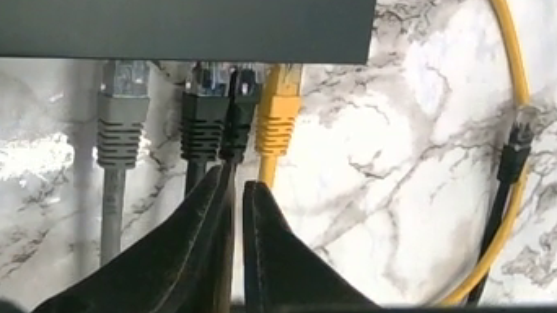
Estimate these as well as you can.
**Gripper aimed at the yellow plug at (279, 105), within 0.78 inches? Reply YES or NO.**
NO.

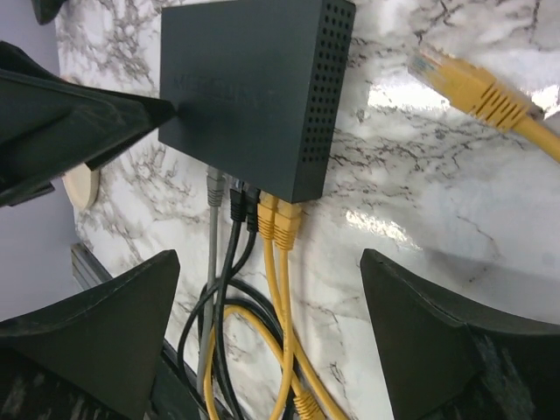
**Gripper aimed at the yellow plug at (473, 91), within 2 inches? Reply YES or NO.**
NO.

